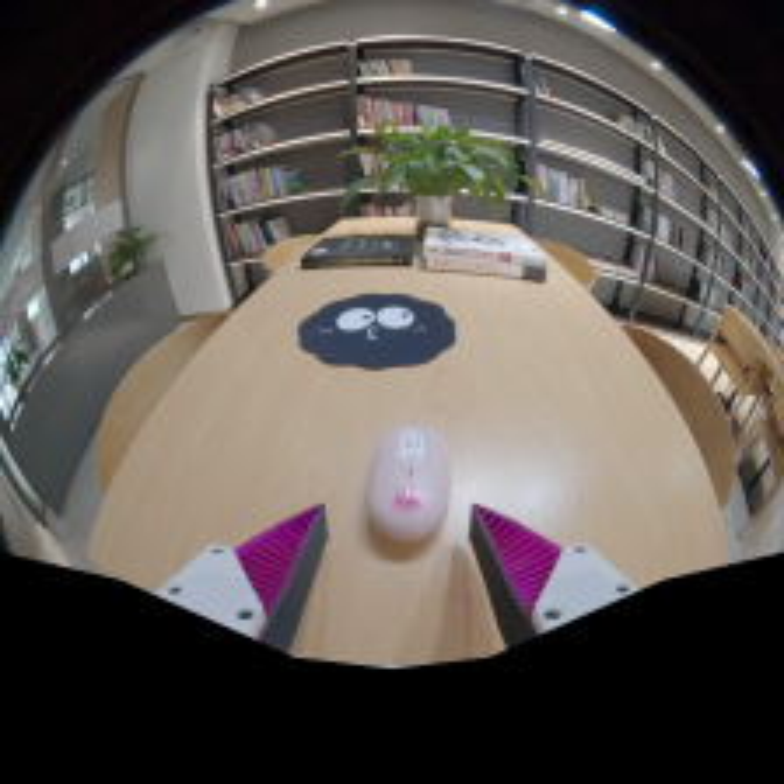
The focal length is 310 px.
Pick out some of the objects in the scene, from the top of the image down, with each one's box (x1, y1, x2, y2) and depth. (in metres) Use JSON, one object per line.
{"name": "green potted plant", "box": [340, 122, 546, 238], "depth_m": 0.559}
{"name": "white book", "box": [424, 228, 546, 266], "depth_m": 0.579}
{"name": "black book", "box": [301, 234, 413, 270], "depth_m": 0.616}
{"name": "wooden chair", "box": [262, 234, 318, 276], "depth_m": 0.876}
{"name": "wooden chair", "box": [536, 238, 598, 290], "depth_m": 0.858}
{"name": "black mouse pad", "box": [298, 294, 455, 368], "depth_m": 0.407}
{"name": "pink computer mouse", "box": [368, 427, 452, 539], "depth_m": 0.200}

